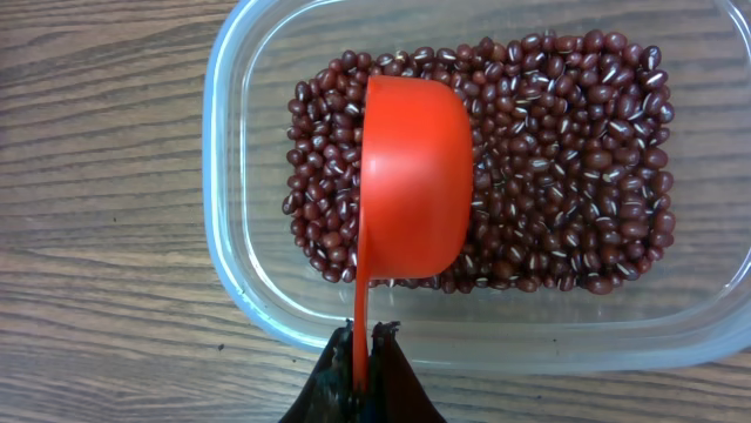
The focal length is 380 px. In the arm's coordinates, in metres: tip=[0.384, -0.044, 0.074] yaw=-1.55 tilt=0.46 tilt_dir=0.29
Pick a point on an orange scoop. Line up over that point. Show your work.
Orange scoop: at (415, 169)
Going straight down, the gripper lands at: (395, 288)
Offset right in the image ~ 0.010 m
Offset up in the image ~ 0.045 m
Image right, in the arm's axes = (cos(yaw), sin(yaw)) = (cos(-1.55), sin(-1.55)) = (0.021, -1.000)
Image up, in the arm's axes = (-sin(yaw), cos(yaw)) = (1.000, 0.021)
Move = offset right * image right + offset up * image up = 0.010 * (0.021, -1.000) + 0.045 * (1.000, 0.021) = (0.045, -0.009) m
New position = tip + move = (0.384, -0.044) + (0.045, -0.009) = (0.429, -0.053) m
Distance to move = sqrt(0.045**2 + (-0.009)**2) = 0.046 m
Lined up before moving (within 0.02 m)? 0.046 >= 0.02, so no
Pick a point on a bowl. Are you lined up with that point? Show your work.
Bowl: at (671, 321)
Going straight down, the gripper lands at: (395, 288)
Offset right in the image ~ 0.116 m
Offset up in the image ~ -0.010 m
Image right, in the arm's axes = (cos(yaw), sin(yaw)) = (cos(-1.55), sin(-1.55)) = (0.021, -1.000)
Image up, in the arm's axes = (-sin(yaw), cos(yaw)) = (1.000, 0.021)
Move = offset right * image right + offset up * image up = 0.116 * (0.021, -1.000) + (-0.010) * (1.000, 0.021) = (-0.008, -0.116) m
New position = tip + move = (0.384, -0.044) + (-0.008, -0.116) = (0.376, -0.160) m
Distance to move = sqrt((-0.008)**2 + (-0.116)**2) = 0.116 m
Lined up (within 0.02 m)? 0.116 >= 0.02, so no
